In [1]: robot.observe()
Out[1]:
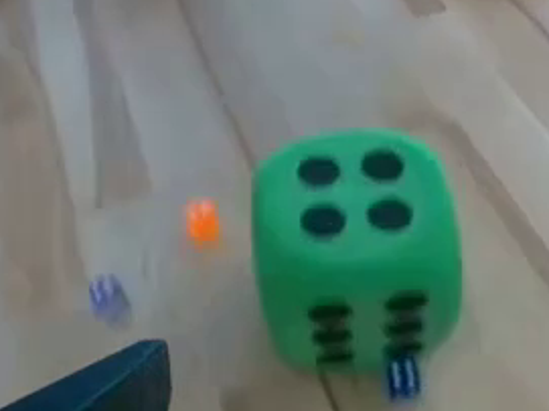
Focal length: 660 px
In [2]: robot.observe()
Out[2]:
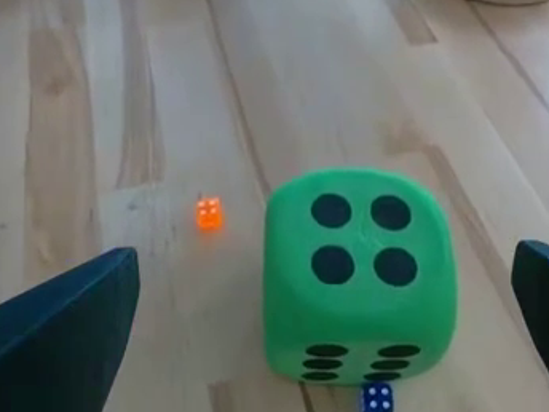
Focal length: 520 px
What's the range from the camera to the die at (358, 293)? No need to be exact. 20 cm
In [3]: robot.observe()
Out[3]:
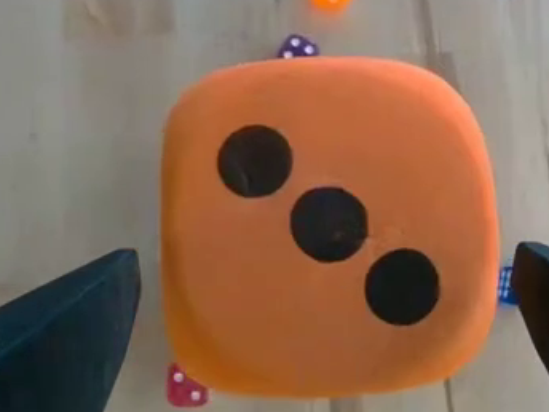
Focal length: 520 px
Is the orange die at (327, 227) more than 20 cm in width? no
